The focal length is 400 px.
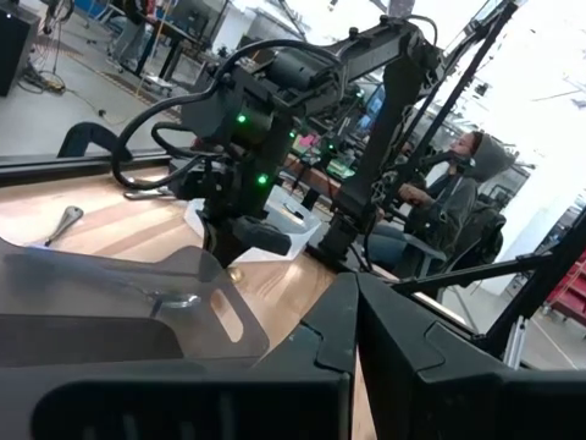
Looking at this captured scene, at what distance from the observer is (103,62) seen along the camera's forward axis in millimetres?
5217

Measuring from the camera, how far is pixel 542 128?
4513mm

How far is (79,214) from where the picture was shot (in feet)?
1.563

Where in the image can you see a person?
(453, 183)

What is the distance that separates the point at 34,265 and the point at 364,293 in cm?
36.4

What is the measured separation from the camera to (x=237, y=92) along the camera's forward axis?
372 millimetres

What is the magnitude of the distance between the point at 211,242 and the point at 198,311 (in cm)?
7.6

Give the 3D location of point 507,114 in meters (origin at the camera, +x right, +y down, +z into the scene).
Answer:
(2.652, -1.309, 4.698)

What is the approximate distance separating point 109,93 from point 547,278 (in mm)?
4891

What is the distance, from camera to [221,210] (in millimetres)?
426

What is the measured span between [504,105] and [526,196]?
3.762 feet

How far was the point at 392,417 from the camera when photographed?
71mm

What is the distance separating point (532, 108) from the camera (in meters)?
4.542

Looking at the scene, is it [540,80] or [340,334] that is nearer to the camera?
[340,334]

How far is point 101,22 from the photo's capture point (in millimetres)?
5379

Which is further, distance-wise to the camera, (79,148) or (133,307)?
(79,148)

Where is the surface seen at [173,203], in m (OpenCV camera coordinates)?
(-0.190, -0.026, 0.650)

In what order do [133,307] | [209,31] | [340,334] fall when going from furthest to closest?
[209,31]
[133,307]
[340,334]
